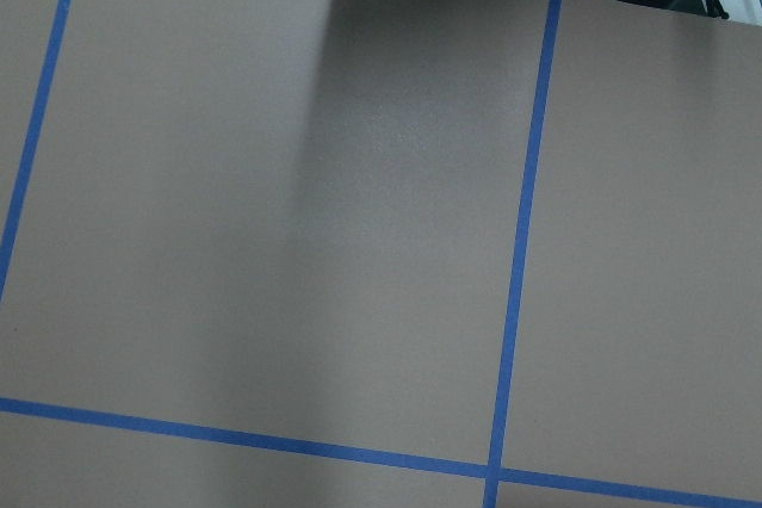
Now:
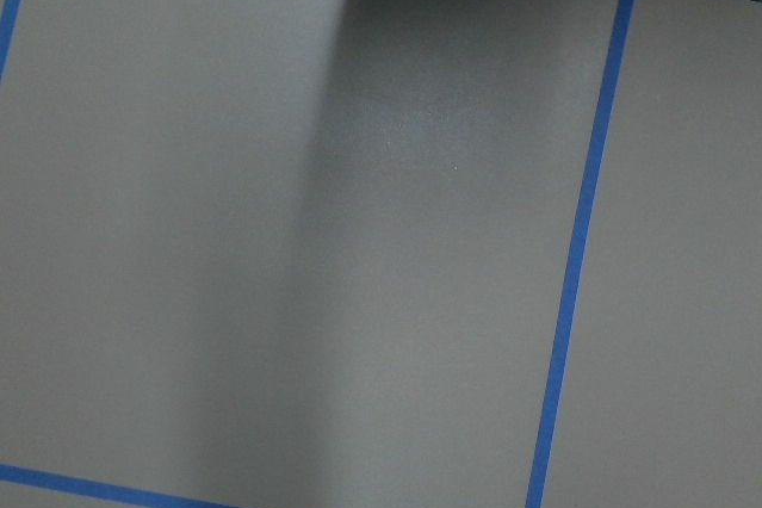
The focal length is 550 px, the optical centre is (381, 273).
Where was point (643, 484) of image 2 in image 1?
[590, 402]
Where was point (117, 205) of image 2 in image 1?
[147, 188]
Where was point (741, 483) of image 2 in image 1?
[672, 398]
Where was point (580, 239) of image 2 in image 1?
[527, 202]
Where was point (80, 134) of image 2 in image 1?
[116, 132]
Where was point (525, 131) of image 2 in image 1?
[478, 117]
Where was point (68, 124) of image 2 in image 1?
[106, 124]
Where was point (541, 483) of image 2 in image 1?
[506, 404]
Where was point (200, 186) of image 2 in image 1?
[215, 170]
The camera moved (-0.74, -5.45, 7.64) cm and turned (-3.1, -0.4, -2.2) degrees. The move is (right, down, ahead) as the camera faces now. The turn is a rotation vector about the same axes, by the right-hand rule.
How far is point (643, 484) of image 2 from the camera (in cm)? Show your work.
Same point in image 1: (590, 402)
Lens distortion: small
Without the rotation = (590, 402) rotated by (3.1, 0.4, 2.2) degrees = (587, 379)
Parallax in y = 379 - 484 = -105 px
Pixels from centre = 379 - 273 = 106 px
Depth = (focal length * move down - pixels from centre * move ahead) / parallax = (550 * (-5.45) - 106 * 7.64) / (-105) = (-2997.5 - 809.84) / (-105) = -3807.34 / (-105) = 36.3 cm
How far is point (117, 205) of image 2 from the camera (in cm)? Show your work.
Same point in image 1: (147, 188)
Lens distortion: small
Without the rotation = (147, 188) rotated by (3.1, 0.4, 2.2) degrees = (153, 149)
Parallax in y = 149 - 205 = -56 px
Pixels from centre = 149 - 273 = -124 px
Depth = (focal length * move down - pixels from centre * move ahead) / parallax = (550 * (-5.45) - (-124) * 7.64) / (-56) = (-2997.5 - (-947.36)) / (-56) = -2050.14 / (-56) = 36.6 cm
